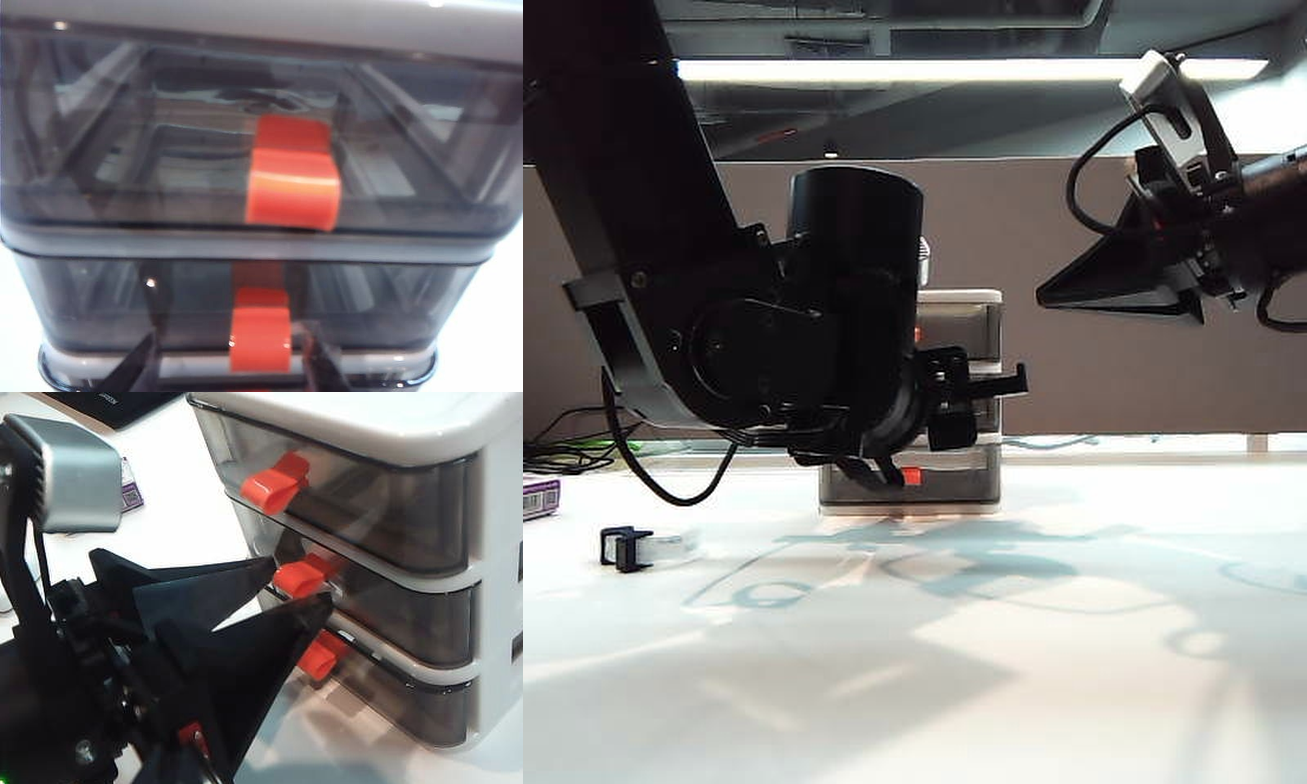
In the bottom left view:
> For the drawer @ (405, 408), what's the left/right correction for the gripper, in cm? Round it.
6 to the right
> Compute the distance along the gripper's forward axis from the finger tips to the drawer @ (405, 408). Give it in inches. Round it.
4
